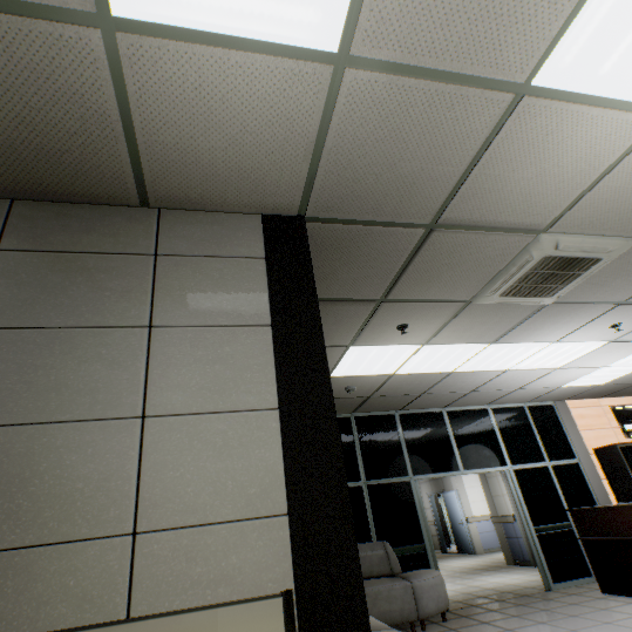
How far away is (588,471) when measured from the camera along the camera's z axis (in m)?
7.79

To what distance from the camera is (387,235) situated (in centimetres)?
290

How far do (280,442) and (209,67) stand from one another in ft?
5.82

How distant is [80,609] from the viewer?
1.32 metres

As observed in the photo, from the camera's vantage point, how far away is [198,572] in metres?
1.46

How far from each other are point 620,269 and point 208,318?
4.02 metres

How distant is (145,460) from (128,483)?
11 centimetres

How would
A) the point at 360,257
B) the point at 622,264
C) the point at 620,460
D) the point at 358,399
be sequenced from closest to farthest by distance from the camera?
the point at 360,257 < the point at 622,264 < the point at 358,399 < the point at 620,460

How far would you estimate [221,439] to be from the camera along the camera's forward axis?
1.75m

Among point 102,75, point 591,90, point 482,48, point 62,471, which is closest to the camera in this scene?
point 62,471

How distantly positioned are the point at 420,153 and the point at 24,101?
205 cm

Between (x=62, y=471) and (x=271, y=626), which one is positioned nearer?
(x=271, y=626)

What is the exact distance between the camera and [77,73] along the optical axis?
167cm

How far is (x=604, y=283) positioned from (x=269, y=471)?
409 cm

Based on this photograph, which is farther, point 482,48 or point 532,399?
point 532,399

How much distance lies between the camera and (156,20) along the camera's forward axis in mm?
1556

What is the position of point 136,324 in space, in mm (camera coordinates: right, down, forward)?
(-953, 47, 1947)

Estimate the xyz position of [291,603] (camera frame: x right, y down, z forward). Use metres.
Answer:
(-0.10, 1.15, 1.45)

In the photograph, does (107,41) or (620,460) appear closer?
(107,41)

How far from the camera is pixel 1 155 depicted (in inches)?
75.7

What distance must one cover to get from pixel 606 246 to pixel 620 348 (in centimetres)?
355

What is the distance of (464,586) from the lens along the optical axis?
299 inches

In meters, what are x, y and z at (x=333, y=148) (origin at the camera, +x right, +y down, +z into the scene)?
(0.09, -0.95, 2.19)
